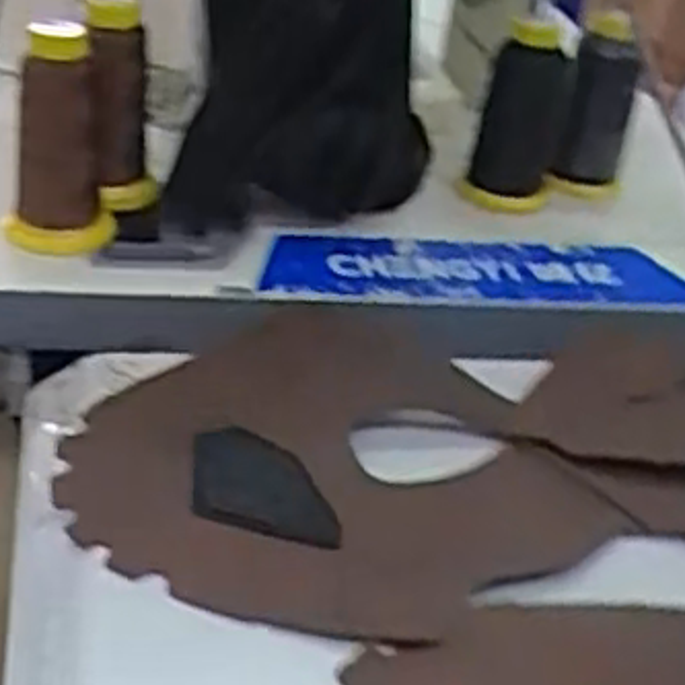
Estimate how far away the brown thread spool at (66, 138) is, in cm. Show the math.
Endpoints: (60, 20), (58, 256)
Physical size ~ 13.1 cm
Apparent size = sqrt((60 - 58)**2 + (256 - 20)**2) = 236 px
Focal length ~ 1260 px
Depth = focal length * physical size / apparent size = 1260 * 13.1 / 236 = 69.9 cm
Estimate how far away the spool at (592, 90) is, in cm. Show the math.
Endpoints: (621, 10), (580, 194)
Physical size ~ 12.8 cm
Apparent size = sqrt((621 - 580)**2 + (194 - 10)**2) = 189 px
Depth = focal length * physical size / apparent size = 1260 * 12.8 / 189 = 85.3 cm
